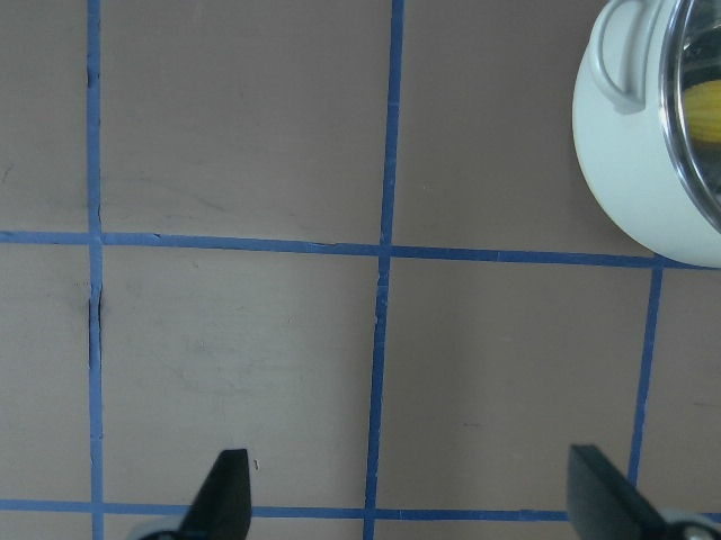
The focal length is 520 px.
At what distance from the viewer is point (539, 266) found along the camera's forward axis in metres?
0.45

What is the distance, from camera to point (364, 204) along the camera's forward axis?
1.429 ft

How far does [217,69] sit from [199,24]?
37mm

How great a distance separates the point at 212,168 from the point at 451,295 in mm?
226

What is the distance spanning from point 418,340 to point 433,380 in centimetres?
3.9

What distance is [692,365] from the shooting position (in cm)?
46.5

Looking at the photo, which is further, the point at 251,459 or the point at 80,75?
the point at 251,459

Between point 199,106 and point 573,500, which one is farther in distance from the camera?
point 199,106

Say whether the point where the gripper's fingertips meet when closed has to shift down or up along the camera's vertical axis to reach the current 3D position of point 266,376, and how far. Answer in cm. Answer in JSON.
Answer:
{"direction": "down", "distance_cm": 3.4}

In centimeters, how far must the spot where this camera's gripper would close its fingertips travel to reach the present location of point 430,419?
31.2

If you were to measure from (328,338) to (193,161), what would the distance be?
18.5cm

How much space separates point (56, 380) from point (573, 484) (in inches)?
17.32

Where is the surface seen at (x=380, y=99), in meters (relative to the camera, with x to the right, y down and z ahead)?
(0.012, -0.139, 0.426)

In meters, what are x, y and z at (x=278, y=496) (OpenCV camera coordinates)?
(-0.077, 0.203, 0.463)

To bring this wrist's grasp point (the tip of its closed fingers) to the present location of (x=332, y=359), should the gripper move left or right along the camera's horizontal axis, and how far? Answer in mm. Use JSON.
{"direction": "left", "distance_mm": 40}

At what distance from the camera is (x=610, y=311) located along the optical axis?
45.5cm

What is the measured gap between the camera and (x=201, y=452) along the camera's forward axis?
0.46 m

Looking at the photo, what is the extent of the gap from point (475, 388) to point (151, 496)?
11.85 inches

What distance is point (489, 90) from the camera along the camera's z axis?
0.43 meters

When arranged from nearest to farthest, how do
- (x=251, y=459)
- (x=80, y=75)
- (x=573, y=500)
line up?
(x=573, y=500), (x=80, y=75), (x=251, y=459)

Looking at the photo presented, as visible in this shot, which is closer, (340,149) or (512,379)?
(340,149)

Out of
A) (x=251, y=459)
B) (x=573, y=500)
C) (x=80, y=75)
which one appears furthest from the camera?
(x=251, y=459)

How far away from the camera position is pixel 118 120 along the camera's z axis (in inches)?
16.50

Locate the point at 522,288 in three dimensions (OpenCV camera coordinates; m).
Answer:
(0.135, 0.017, 0.450)

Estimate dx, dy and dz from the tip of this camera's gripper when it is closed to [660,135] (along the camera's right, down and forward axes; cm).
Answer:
(16.5, -13.9, 15.1)

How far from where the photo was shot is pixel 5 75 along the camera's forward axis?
0.41m

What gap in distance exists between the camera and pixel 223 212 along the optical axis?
43.1 centimetres
